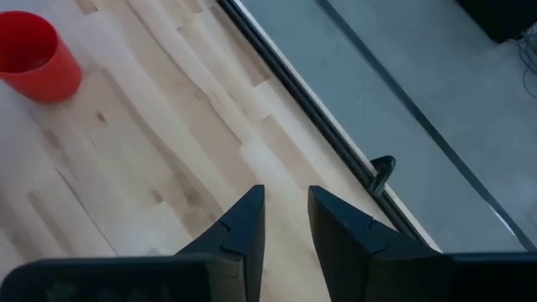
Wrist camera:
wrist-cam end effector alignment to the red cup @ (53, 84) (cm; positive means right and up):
-28.6, 1.3
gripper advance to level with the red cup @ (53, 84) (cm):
25.9
